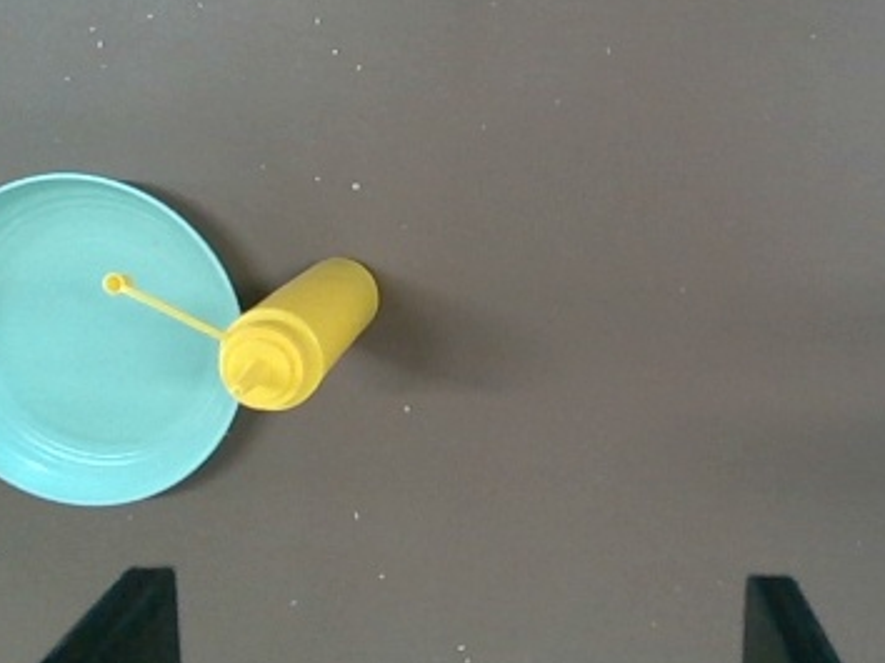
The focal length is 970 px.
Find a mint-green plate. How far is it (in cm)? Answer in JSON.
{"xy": [78, 374], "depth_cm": 58.1}
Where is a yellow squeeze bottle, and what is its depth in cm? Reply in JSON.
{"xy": [301, 334], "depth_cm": 43.6}
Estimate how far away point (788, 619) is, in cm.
13.0
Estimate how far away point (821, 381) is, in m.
0.566
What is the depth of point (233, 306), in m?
0.552
